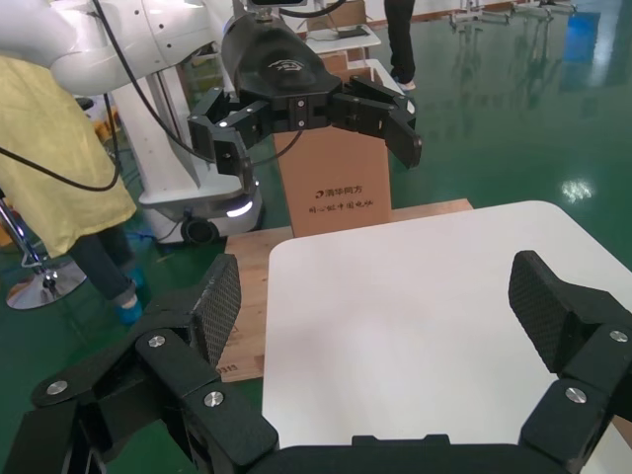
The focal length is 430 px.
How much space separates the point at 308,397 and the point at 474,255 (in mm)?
382

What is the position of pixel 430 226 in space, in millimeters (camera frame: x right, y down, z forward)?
(220, -20, 812)

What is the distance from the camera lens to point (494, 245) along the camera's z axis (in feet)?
2.418

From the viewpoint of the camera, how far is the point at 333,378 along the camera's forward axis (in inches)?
21.30

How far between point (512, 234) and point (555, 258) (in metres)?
0.092

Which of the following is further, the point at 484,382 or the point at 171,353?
the point at 484,382

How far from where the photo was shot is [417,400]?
1.655ft

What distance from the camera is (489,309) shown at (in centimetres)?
61.3

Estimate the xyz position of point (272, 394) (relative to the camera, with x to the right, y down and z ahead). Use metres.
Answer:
(-0.053, 0.193, 0.532)

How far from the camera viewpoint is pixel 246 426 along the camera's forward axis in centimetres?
7.6

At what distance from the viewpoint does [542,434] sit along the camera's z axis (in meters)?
0.068

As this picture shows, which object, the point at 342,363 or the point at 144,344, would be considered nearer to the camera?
the point at 144,344

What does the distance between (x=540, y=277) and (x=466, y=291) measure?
556mm

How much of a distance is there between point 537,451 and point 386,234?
2.429ft

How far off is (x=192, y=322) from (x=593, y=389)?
90 mm

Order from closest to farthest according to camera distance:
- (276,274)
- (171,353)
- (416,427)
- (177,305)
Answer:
1. (171,353)
2. (177,305)
3. (416,427)
4. (276,274)

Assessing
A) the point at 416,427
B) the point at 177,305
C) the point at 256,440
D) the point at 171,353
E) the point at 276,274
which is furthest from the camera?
the point at 276,274

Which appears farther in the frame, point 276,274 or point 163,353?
point 276,274

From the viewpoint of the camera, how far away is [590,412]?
0.071m

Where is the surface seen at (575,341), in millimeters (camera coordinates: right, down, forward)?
(68, 27, 107)

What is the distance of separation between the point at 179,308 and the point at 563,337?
0.103m

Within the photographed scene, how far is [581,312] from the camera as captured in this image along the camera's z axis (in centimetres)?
10.6

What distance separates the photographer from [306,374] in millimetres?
551
